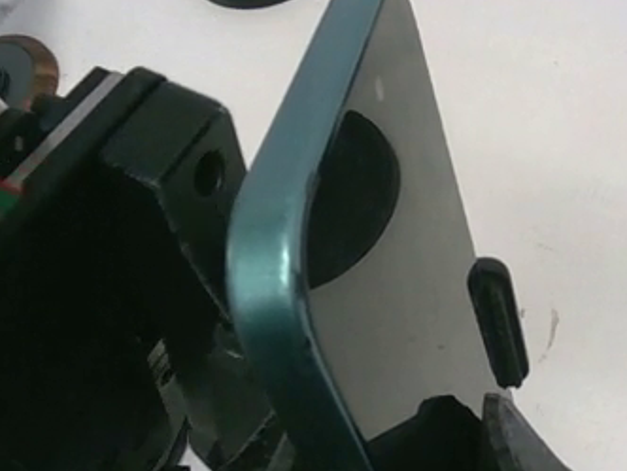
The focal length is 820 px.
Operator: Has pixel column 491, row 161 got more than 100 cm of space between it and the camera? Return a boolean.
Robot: False
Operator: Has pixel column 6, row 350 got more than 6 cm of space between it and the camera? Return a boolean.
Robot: True
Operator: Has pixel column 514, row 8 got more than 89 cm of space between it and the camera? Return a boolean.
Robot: False
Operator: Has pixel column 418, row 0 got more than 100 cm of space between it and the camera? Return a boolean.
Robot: False
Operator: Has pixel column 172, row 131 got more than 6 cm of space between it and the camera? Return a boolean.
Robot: True
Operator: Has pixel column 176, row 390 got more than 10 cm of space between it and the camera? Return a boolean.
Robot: True
